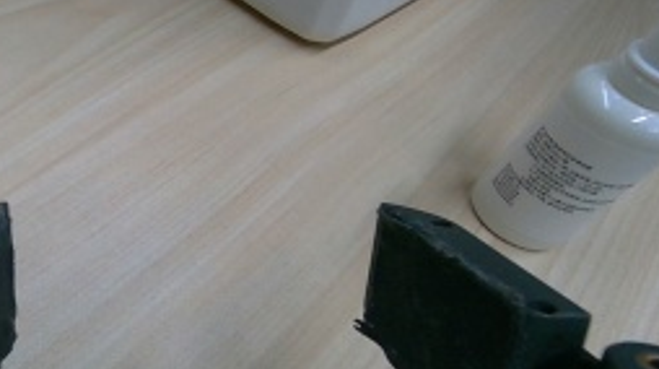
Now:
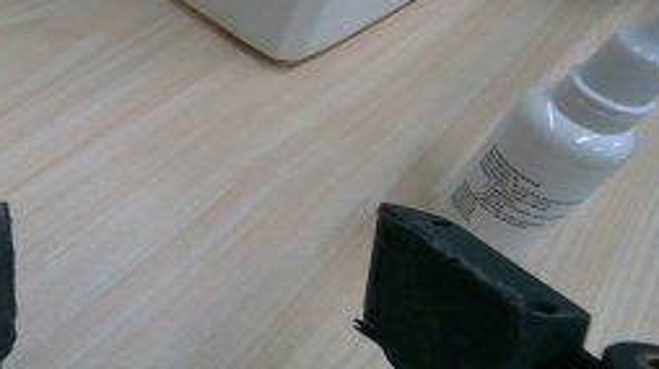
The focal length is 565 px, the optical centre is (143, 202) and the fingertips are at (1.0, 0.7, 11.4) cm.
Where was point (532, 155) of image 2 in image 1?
[584, 136]
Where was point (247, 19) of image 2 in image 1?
out of view
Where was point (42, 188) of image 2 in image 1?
[74, 168]
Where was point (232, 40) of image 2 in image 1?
[262, 20]
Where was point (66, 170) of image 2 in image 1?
[98, 150]
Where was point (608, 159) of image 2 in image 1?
out of view
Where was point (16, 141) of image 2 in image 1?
[47, 120]
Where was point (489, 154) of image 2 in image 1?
[536, 136]
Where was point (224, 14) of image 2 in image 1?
out of view
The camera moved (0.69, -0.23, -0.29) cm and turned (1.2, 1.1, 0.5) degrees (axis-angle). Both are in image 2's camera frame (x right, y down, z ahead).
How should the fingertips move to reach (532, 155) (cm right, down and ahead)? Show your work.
In image 1: (584, 136)
Lens distortion: small
With the camera's turn undone = (584, 136) rotated by (-1.2, -1.1, -0.5) degrees = (565, 145)
Disparity in x = 565 - 532 = 33 px
Pixels from centre = 565 - 143 = 422 px
Depth = (focal length · move right - pixels from centre · move ahead) / disparity = (565 · 0.69 - 422 · (-0.29)) / 33 = (389.85 - (-122.38)) / 33 = 512.23 / 33 = 15.5 cm
Right of the camera = (x - centre x) · depth / focal length = (532 - 143) · 15.5 / 565 = 10.7 cm
Down from the camera = (y - centre y) · depth / focal length = (155 - 202) · 15.5 / 565 = -1.3 cm
Offset = (right, down, depth) - fingertips = (10.7, -1.3, 15.5) - (1.0, 0.7, 11.4) = (9.7, -2.0, 4.1) cm
If I closed now, would that point be between the fingertips? no
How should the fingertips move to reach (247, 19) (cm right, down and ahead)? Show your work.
In image 1: out of view, so can't triangulate
Depth by eye ≈ 22.6 cm
Right of the camera = (x - centre x) · depth / focal length = (247 - 143) · 22.6 / 565 = 4.2 cm
Down from the camera = (y - centre y) · depth / focal length = (19 - 202) · 22.6 / 565 = -7.3 cm
Offset = (right, down, depth) - fingertips = (4.2, -7.3, 22.6) - (1.0, 0.7, 11.4) = (3.2, -8.0, 11.2) cm
If I closed now, would that point be between the fingertips? no
